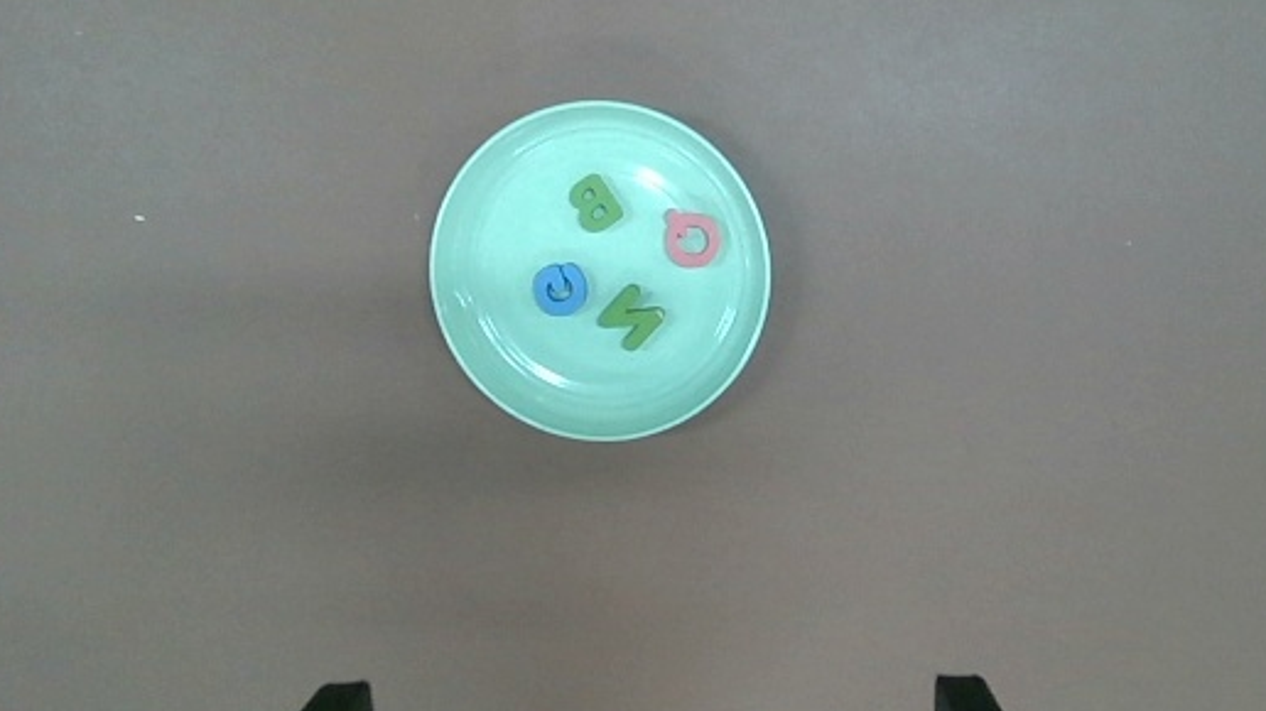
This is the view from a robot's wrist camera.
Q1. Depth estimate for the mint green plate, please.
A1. 0.575 m

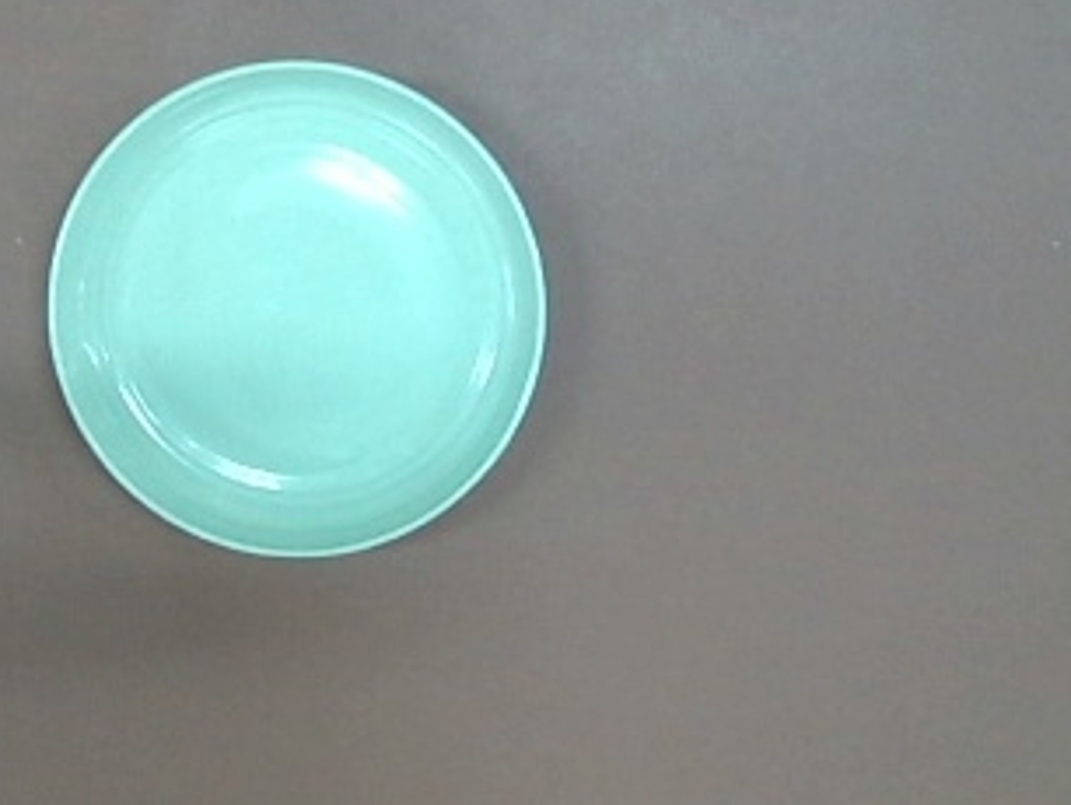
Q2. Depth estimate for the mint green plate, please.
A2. 0.557 m

